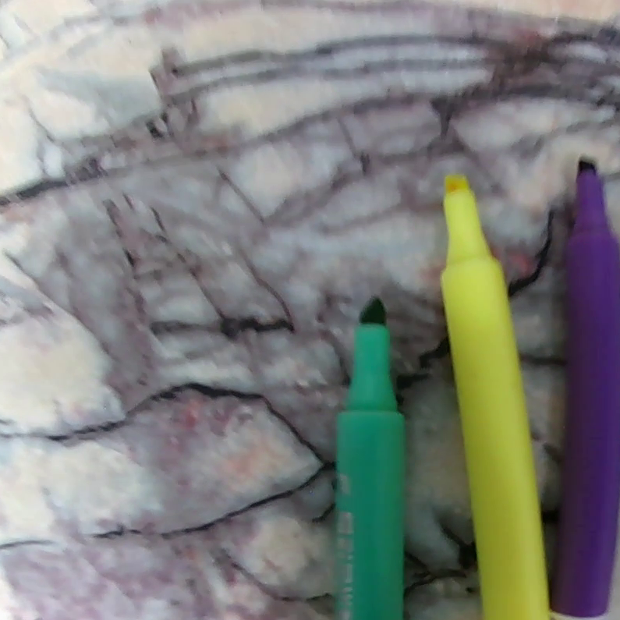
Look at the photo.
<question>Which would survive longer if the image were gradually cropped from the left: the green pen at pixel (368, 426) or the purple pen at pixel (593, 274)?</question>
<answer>The purple pen</answer>
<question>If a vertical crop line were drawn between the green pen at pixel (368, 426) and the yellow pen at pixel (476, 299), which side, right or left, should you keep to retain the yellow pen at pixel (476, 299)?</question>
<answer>Right</answer>
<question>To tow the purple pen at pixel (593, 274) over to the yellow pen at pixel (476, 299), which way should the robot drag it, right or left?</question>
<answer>Left</answer>
